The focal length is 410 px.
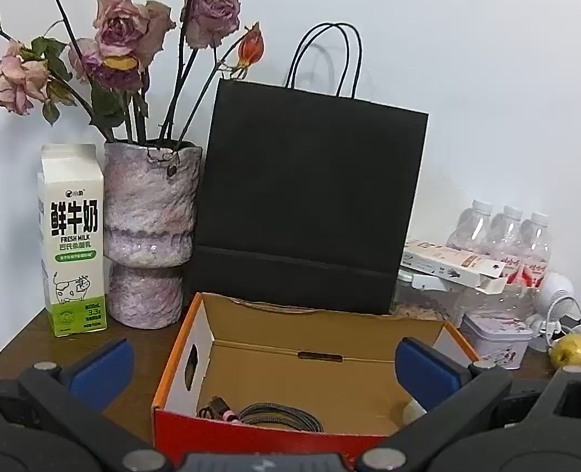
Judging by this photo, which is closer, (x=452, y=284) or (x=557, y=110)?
(x=452, y=284)

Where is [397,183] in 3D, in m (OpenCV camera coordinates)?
(0.127, -0.062, 0.473)

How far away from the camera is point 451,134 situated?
0.580 meters

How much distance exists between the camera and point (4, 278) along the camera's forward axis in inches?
23.49

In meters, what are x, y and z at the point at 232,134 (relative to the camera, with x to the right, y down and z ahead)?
(-0.066, -0.117, 0.459)

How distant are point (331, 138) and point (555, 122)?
0.434 m

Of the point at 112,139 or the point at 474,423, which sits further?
the point at 112,139

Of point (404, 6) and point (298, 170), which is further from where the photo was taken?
point (404, 6)

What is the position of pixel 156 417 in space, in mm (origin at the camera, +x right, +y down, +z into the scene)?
(-99, 136, 273)

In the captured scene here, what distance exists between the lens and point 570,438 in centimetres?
5.6

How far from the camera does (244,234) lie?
19.19 inches

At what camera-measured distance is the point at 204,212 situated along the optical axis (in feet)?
1.568

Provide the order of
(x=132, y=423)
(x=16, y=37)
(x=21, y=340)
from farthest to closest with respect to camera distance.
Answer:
(x=16, y=37), (x=21, y=340), (x=132, y=423)

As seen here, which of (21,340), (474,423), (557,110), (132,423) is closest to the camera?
(474,423)

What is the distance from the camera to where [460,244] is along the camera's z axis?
0.607 metres

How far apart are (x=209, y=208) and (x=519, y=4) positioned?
0.595 m

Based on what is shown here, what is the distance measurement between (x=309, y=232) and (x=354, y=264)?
0.226 feet

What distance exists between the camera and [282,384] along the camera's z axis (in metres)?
0.450

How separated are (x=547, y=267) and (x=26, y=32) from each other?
98.4 centimetres

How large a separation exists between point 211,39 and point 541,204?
585 mm

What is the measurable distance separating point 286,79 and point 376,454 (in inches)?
21.56

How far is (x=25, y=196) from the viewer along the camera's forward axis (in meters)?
0.563

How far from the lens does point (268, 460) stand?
2.35 inches
